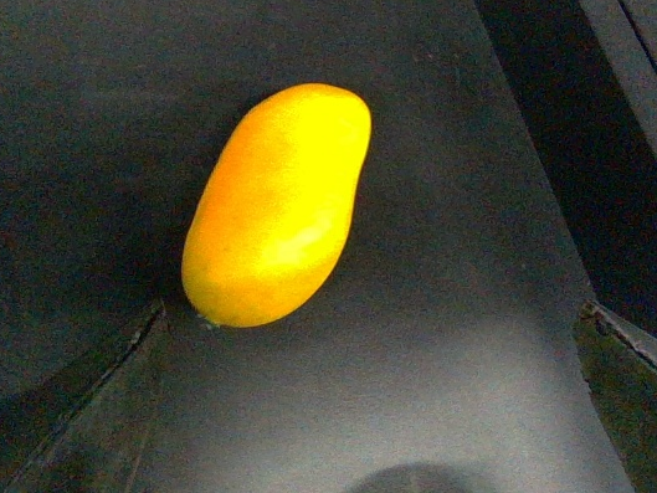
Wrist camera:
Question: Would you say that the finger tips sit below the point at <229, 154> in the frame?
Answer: Yes.

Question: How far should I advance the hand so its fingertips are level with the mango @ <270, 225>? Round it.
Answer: Around 0.07 m forward.

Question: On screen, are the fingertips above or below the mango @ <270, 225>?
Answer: The fingertips appear below the mango @ <270, 225> in the photo.

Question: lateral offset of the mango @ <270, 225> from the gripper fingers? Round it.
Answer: 0.03 m to the left, approximately.

